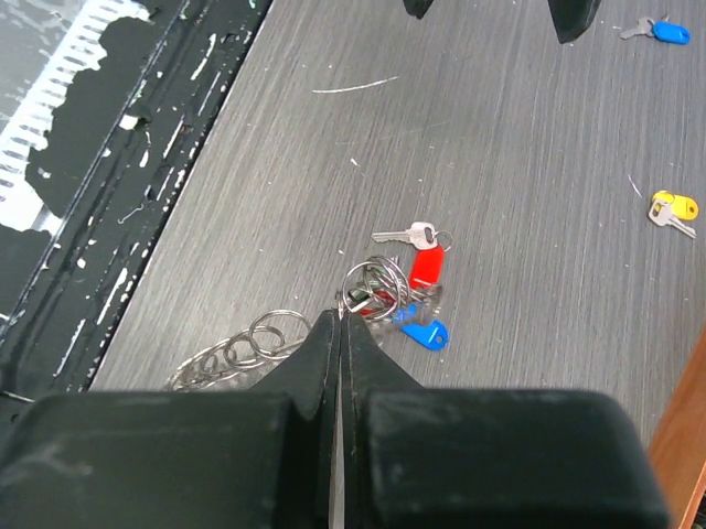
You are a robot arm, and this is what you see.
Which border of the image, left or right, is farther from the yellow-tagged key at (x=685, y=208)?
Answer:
left
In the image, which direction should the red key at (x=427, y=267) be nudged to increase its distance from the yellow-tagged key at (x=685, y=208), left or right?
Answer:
left
